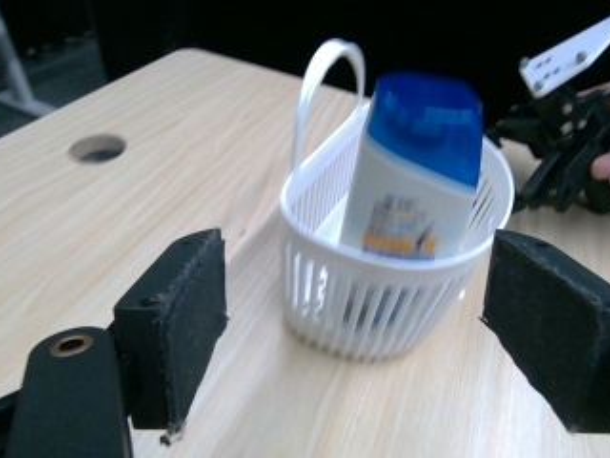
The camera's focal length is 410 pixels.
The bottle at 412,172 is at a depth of 19.2cm.
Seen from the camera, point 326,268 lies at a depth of 20.8cm.
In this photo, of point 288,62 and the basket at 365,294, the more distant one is point 288,62.
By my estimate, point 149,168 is 37.5cm from the camera.
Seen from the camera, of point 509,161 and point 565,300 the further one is point 509,161.
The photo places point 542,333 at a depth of 7.9cm.
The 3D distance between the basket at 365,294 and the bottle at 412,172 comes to 6.6cm.
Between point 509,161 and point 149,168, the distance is 35.5cm.
